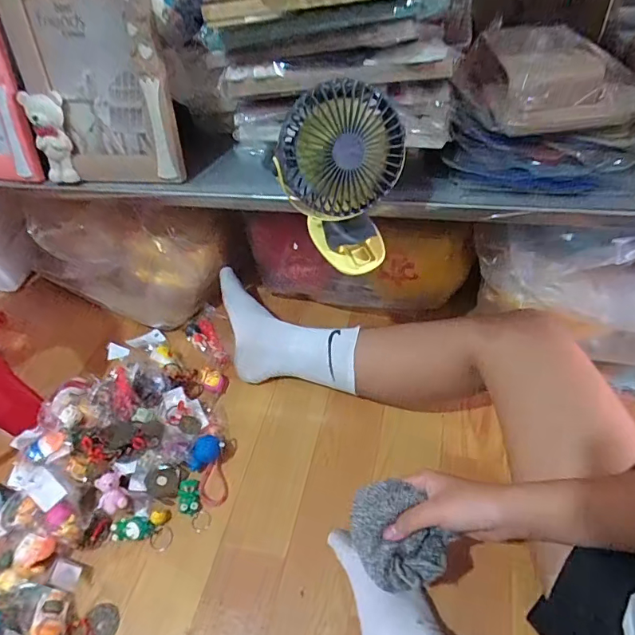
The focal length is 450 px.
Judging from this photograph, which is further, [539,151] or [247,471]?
[247,471]

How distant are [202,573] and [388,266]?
1.525 feet

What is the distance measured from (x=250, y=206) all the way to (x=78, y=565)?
1.567 feet

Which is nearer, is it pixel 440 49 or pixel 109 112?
pixel 440 49

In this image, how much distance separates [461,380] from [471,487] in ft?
0.57

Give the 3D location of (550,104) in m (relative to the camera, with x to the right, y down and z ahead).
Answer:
(0.238, -0.218, 0.465)

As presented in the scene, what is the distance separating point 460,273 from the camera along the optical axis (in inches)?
26.91

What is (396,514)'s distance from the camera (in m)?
0.41

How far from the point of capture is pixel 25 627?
491 millimetres

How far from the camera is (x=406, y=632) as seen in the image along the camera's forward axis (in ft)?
1.44

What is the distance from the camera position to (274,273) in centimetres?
75.0

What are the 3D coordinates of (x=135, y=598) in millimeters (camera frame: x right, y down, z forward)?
(-209, 323, 522)

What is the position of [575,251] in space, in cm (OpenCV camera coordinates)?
(28.3, -7.2, 49.8)

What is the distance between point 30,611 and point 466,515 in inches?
19.17

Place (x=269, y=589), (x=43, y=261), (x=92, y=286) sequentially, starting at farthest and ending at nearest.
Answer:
(x=43, y=261) → (x=92, y=286) → (x=269, y=589)

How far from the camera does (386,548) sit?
15.96 inches

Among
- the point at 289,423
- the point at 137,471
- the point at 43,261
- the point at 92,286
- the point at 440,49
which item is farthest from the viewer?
the point at 43,261

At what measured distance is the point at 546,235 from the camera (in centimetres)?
49.6

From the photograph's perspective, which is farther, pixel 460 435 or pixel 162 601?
pixel 460 435

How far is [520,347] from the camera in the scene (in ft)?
1.69

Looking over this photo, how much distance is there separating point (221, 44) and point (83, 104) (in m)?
0.20

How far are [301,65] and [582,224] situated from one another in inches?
13.33

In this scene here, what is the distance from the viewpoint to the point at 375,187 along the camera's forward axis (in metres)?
0.44
